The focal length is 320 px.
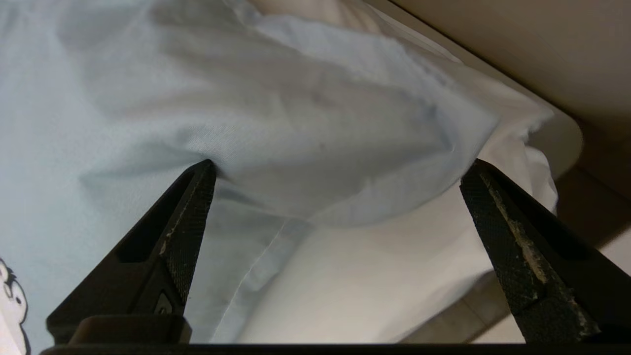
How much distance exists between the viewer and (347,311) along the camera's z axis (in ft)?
0.788

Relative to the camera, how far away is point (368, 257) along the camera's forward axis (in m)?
0.224

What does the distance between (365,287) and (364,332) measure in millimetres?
41

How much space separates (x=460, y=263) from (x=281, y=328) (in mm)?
153

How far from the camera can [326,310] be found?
24.6 centimetres

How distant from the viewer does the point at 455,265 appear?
0.218m

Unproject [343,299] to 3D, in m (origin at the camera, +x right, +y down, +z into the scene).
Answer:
(0.020, 0.090, 0.238)

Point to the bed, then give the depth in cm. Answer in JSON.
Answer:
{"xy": [385, 276], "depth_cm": 22.3}

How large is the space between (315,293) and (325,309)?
15 millimetres

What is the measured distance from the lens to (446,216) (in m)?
0.210

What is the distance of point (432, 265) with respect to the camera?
8.52 inches

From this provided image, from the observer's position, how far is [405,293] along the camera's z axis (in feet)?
0.738

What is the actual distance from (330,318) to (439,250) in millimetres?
100

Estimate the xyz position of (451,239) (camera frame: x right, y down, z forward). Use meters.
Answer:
(0.091, 0.040, 0.211)

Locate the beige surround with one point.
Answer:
(518, 54)

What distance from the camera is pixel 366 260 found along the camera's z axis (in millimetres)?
225

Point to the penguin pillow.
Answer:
(305, 127)
